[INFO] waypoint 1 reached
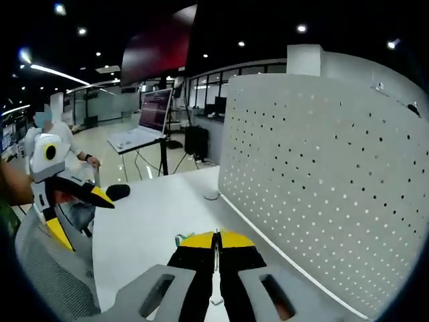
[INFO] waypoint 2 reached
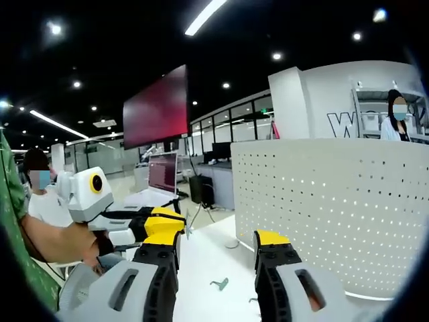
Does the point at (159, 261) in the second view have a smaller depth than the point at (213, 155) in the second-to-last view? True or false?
true
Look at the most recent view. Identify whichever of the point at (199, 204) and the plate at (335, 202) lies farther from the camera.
point at (199, 204)
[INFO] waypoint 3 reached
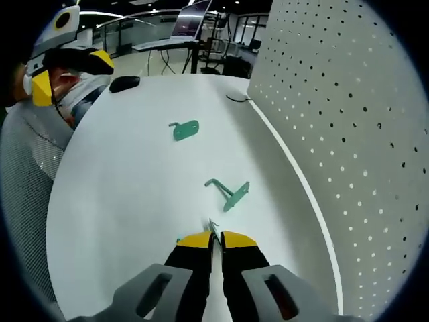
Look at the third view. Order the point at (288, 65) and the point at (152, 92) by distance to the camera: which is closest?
point at (288, 65)
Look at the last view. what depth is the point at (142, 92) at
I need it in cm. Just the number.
29.1
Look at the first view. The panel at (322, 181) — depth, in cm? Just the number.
18.5
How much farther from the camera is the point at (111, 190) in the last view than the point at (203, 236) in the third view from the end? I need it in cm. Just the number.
4.8
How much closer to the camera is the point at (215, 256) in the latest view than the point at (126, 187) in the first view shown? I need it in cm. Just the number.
28.9
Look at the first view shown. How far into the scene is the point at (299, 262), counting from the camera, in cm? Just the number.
22.2
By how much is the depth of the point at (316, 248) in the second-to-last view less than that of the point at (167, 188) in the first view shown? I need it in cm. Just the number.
25.2
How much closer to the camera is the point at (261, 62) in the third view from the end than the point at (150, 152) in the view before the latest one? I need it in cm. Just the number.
128.8
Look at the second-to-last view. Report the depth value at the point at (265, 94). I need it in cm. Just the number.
328.0
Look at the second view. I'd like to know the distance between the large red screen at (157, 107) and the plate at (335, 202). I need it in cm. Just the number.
78.2
